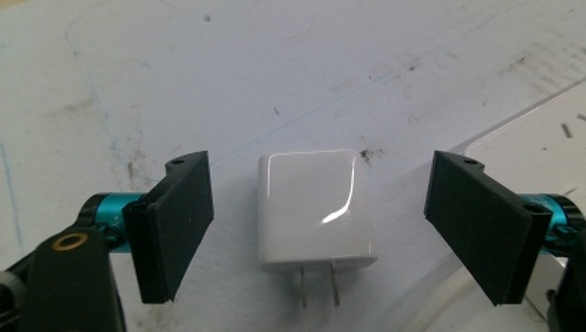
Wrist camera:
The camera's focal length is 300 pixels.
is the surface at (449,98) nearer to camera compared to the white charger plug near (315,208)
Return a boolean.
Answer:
false
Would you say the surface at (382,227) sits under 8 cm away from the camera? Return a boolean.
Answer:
false
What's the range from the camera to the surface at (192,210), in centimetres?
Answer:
~9.0 cm
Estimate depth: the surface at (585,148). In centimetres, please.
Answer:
~13.2 cm
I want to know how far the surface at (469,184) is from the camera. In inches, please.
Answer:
~3.3 in
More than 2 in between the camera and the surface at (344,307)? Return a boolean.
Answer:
true
